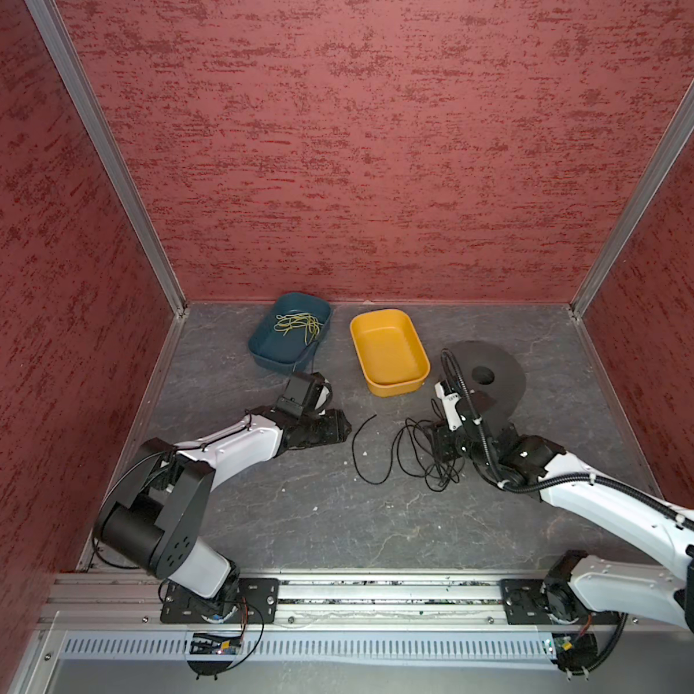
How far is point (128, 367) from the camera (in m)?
1.033
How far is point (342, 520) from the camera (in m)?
0.856
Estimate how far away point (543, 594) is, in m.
0.754
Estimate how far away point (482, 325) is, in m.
1.192
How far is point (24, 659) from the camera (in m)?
0.715
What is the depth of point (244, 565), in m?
0.804
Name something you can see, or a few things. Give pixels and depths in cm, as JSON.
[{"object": "white vented cable duct", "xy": [264, 650], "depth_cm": 72.0}]
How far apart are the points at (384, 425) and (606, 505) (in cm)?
53.9
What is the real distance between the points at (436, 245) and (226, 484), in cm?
76.9
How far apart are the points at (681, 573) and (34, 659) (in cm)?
99.0
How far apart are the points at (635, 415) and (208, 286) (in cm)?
119.7
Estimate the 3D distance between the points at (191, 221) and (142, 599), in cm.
83.9
